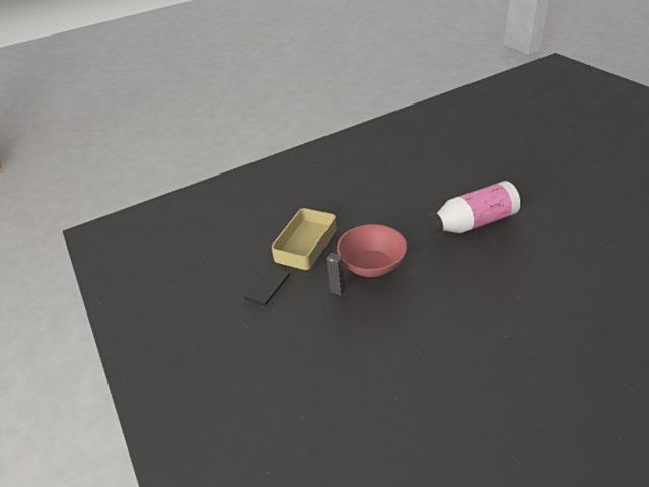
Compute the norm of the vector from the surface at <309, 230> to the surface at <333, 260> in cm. 16
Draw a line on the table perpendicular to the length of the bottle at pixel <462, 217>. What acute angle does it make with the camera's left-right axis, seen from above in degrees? 71
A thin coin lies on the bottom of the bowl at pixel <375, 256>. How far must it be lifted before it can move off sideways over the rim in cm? 3
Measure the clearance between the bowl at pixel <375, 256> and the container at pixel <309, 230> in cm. 3
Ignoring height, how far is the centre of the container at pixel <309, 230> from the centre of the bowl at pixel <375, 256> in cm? 12
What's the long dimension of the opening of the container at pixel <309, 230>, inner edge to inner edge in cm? 10
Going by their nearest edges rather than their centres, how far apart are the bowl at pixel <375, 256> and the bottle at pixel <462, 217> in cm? 5
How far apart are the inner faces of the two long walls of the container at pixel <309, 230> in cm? 6
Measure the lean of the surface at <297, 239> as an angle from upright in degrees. 89
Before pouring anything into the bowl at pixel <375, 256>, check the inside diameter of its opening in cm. 9
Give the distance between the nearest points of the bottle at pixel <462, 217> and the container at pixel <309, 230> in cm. 14
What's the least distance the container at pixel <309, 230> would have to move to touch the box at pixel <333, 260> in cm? 5
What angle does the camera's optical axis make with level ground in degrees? 40
